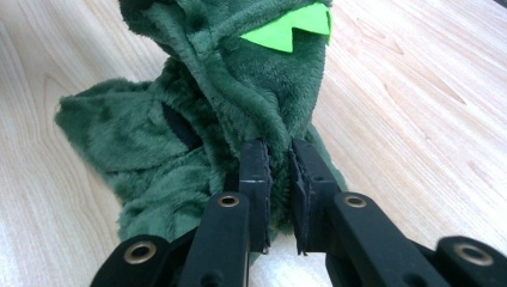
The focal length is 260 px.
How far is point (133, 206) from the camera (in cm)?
13.6
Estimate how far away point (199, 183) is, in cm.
14.7
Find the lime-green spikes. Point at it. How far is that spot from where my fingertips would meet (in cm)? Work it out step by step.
Where the fingertips would meet: at (273, 158), depth ~ 11.2 cm
Lime-green spikes: at (289, 26), depth ~ 9.5 cm
Ahead = object depth - fingertip depth = 9.5 - 11.2 = -1.7 cm
Right of the fingertips ~ 0.5 cm
Down from the fingertips ~ -4.9 cm
Distance = sqrt(ahead**2 + right**2 + down**2) = sqrt((-1.7)**2 + 0.5**2 + (-4.9)**2) = 5.2 cm
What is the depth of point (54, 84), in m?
0.196
